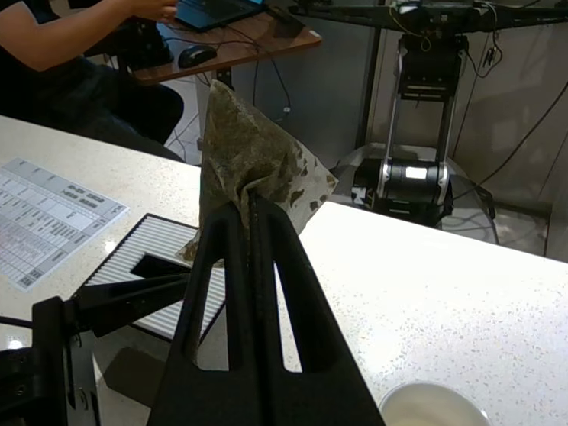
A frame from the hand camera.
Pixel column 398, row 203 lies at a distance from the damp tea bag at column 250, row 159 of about 1.30 m.
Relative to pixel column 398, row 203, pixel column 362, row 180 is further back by 0.24 m.
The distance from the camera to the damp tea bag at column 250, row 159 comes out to 0.15 m.
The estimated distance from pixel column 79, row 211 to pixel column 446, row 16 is 0.96 m.
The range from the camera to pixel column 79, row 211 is 0.75 m.
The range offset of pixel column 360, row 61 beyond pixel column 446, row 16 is 0.42 m.
